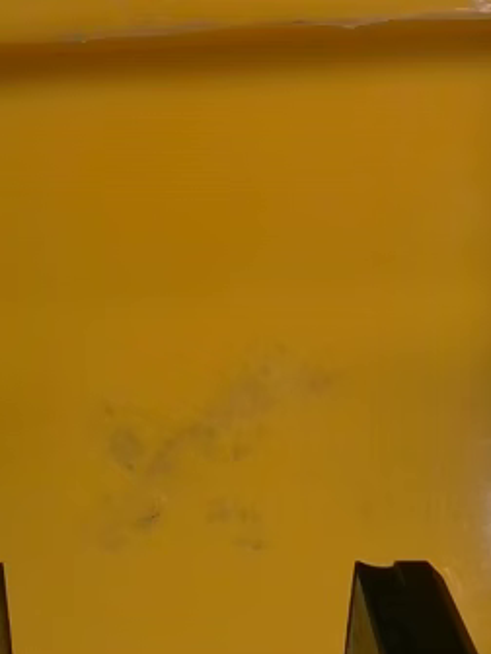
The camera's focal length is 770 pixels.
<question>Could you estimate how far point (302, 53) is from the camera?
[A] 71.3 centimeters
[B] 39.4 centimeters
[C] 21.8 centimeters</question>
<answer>C</answer>
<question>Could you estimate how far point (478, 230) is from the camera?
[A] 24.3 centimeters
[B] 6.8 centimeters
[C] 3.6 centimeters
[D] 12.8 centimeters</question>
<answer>A</answer>
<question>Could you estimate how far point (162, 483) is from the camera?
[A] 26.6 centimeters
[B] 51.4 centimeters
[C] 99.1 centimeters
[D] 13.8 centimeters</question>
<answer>A</answer>
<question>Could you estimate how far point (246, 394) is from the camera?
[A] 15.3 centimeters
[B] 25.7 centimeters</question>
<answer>B</answer>
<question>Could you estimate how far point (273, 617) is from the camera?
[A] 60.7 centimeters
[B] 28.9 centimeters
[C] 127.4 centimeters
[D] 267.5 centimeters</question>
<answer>B</answer>
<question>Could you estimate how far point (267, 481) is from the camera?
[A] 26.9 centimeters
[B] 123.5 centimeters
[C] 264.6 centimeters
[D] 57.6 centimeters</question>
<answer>A</answer>
